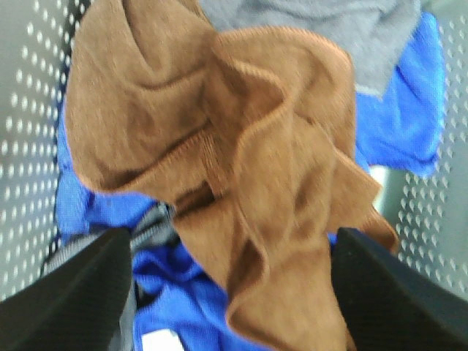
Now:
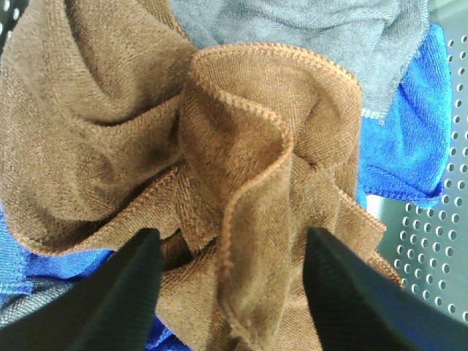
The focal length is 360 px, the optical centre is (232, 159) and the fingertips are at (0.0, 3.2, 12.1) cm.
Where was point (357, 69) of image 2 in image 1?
[356, 52]
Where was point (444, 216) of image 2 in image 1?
[439, 183]
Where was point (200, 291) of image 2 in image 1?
[222, 226]
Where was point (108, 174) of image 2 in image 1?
[150, 129]
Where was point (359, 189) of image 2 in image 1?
[362, 159]
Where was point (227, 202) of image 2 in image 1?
[239, 138]
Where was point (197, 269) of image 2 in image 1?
[219, 208]
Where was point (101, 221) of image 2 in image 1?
[144, 168]
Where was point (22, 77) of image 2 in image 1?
[89, 53]
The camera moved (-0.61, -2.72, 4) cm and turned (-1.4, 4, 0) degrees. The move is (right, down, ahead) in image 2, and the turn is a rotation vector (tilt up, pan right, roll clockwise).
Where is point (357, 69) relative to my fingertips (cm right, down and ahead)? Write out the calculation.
Match in image 1: (356, 52)
Lens distortion: small
Corrected for the turn = (356, 52) rotated by (1.4, -4, 0) degrees = (329, 45)
Parallax in x = 329 - 357 = -28 px
Pixels from centre = 329 - 232 = 97 px
Depth = (focal length * move right - pixels from centre * move ahead) / parallax = (360 * (-0.61) - 97 * 4) / (-28) = (-219.6 - 388) / (-28) = -607.6 / (-28) = 21.7 cm
Right of the camera = (x - centre x) * depth / focal length = (357 - 232) * 21.7 / 360 = 7.5 cm
Down from the camera = (y - centre y) * depth / focal length = (69 - 159) * 21.7 / 360 = -5.4 cm
From the fingertips = (right, down, depth) - fingertips = (7.5, -5.4, 21.7) - (0.0, 3.2, 12.1) = (7.5, -8.6, 9.6) cm
Between the fingers? no
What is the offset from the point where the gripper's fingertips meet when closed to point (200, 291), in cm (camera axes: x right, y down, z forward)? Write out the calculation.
Match in image 1: (222, 226)
Lens distortion: small
Corrected for the turn = (222, 226) rotated by (1.4, -4, 0) degrees = (197, 217)
Parallax in y = 217 - 291 = -74 px
Pixels from centre = 217 - 159 = 58 px
Depth = (focal length * move down - pixels from centre * move ahead) / parallax = (360 * (-2.72) - 58 * 4) / (-74) = (-979.2 - 232) / (-74) = -1211.2 / (-74) = 16.4 cm
Right of the camera = (x - centre x) * depth / focal length = (200 - 232) * 16.4 / 360 = -1.5 cm
Down from the camera = (y - centre y) * depth / focal length = (291 - 159) * 16.4 / 360 = 6.0 cm
From the fingertips = (right, down, depth) - fingertips = (-1.5, 6.0, 16.4) - (0.0, 3.2, 12.1) = (-1.5, 2.8, 4.3) cm
Between the fingers? no
